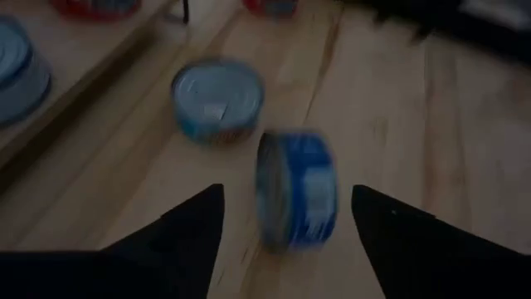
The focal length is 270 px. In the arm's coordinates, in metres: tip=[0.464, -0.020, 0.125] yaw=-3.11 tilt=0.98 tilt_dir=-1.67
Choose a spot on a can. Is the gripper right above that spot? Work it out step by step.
Can: pixel (299, 199)
Spot straight below the gripper: (251, 266)
Offset right in the picture ≈ 0.016 m
Offset up in the picture ≈ 0.020 m
Picture right, in the arm's axes = (cos(yaw), sin(yaw)) = (cos(-3.11), sin(-3.11)) = (-1.000, -0.032)
Picture up, in the arm's axes = (-sin(yaw), cos(yaw)) = (0.032, -1.000)
Move = offset right × picture right + offset up × picture up = 0.016 × (-1.000, -0.032) + 0.020 × (0.032, -1.000) = (-0.015, -0.021) m
New position = tip + move = (0.464, -0.020) + (-0.015, -0.021) = (0.449, -0.041) m
Length of the move = √((-0.015)² + (-0.021)²) = 0.026 m
Lined up (within 0.02 m)? 0.026 ≥ 0.02, so no
